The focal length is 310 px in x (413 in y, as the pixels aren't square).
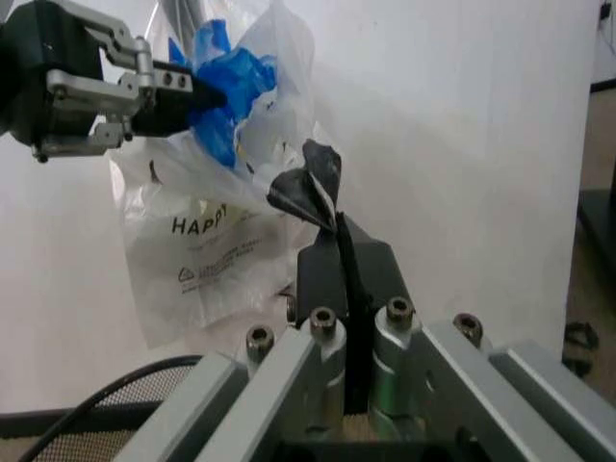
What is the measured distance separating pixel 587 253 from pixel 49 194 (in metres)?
1.18

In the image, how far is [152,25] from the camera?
1.366 feet

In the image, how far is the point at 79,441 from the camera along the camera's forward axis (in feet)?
2.15

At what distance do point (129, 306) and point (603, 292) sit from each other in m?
0.99

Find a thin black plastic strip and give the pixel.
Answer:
[310,184]

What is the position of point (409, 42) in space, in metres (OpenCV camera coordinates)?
(0.137, -0.187, 0.405)

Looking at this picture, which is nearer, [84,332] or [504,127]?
[504,127]

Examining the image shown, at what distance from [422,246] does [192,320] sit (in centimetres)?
38.0

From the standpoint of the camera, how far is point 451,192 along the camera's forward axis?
45.2 cm

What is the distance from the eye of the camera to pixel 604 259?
0.69 metres

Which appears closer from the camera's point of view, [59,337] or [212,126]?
[212,126]

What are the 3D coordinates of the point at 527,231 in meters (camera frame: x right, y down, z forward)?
(0.329, -0.004, 0.456)

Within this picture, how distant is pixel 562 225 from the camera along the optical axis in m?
0.45

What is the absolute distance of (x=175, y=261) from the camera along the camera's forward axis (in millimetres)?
484

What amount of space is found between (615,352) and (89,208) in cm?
95.9

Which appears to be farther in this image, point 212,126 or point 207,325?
point 207,325

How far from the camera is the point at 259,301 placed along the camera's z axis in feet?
1.68

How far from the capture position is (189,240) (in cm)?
47.5
